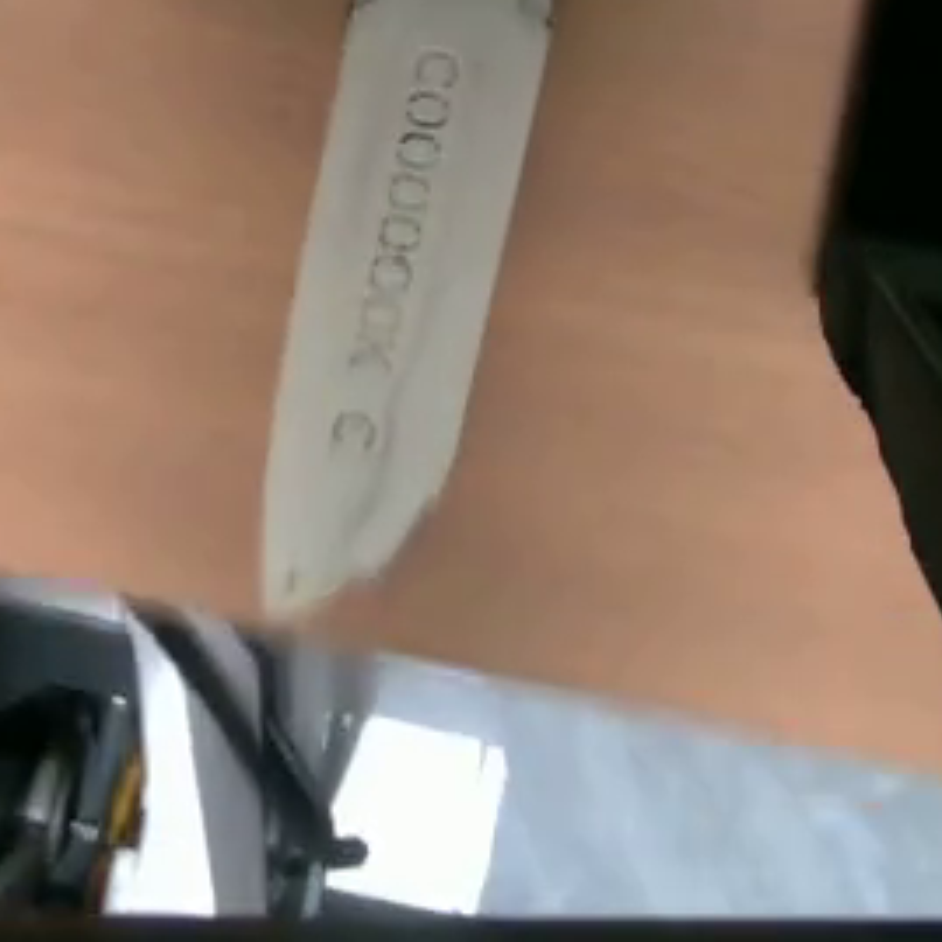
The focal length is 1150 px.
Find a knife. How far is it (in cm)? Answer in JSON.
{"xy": [407, 281], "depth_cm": 26.5}
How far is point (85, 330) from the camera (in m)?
0.281
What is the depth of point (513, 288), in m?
0.277
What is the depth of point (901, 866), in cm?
98.9
